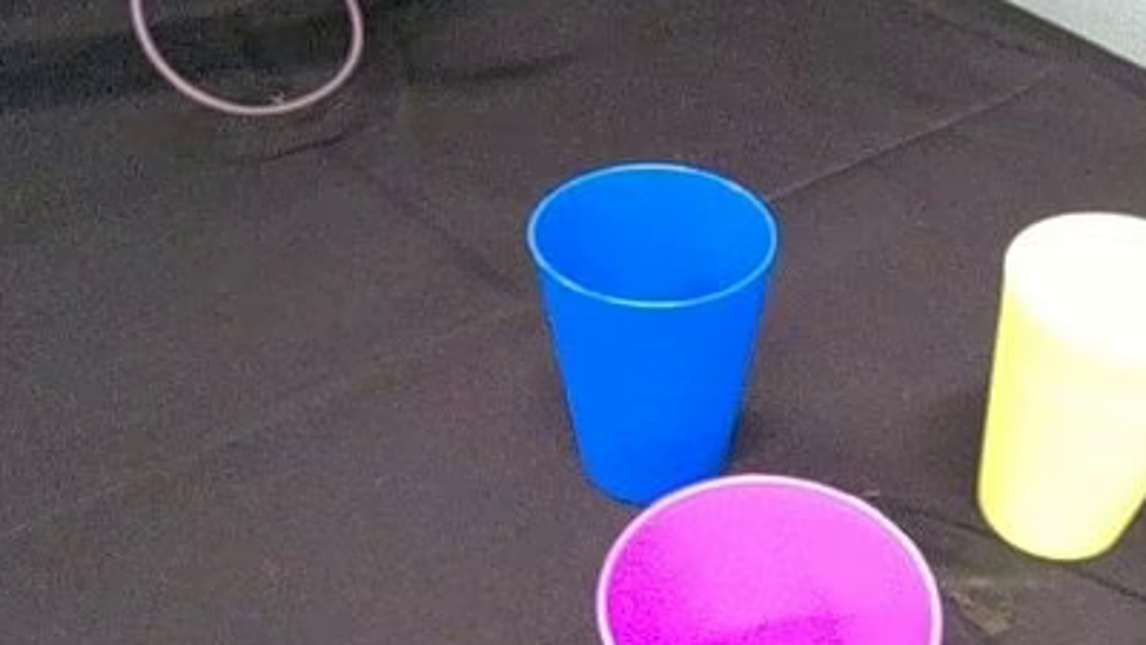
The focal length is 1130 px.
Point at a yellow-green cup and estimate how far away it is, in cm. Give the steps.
Location: (1130, 319)
Opposite edges: (1102, 552), (1141, 219)
Size in the image = sqrt((1141 - 1102)^2 + (552 - 219)^2) = 335 px
Physical size ≈ 9.3 cm
Distance from the camera = focal length * physical size / size in the image = 1130 * 9.3 / 335 = 31.4 cm
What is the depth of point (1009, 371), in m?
0.29
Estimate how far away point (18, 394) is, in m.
0.35
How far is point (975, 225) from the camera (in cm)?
44.9
